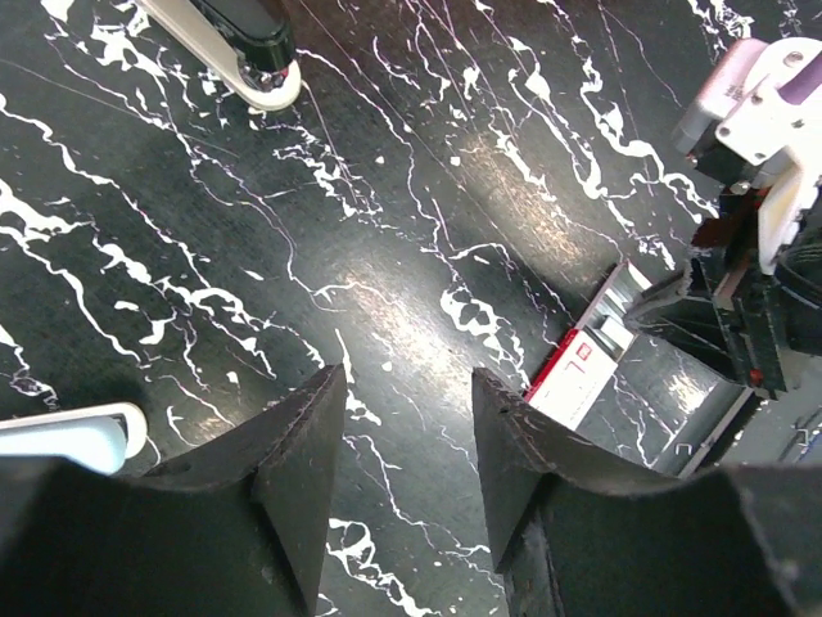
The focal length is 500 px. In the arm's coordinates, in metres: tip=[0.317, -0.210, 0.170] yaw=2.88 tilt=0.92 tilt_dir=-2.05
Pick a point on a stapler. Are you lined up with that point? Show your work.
Stapler: pixel (240, 39)
Spot straight below the gripper: (337, 350)
Gap right in the image ≈ -0.055 m
Gap up in the image ≈ 0.149 m
Image right, in the arm's axes = (cos(yaw), sin(yaw)) = (cos(2.88), sin(2.88)) = (-0.966, 0.259)
Image up, in the arm's axes = (-sin(yaw), cos(yaw)) = (-0.259, -0.966)
Move = gap right × image right + gap up × image up = -0.055 × (-0.966, 0.259) + 0.149 × (-0.259, -0.966) = (0.015, -0.158) m
Target = tip + move = (0.317, -0.210) + (0.015, -0.158) = (0.332, -0.368) m
Distance to move = √(0.015² + (-0.158)²) = 0.159 m
Lined up (within 0.02 m)? 0.159 ≥ 0.02, so no
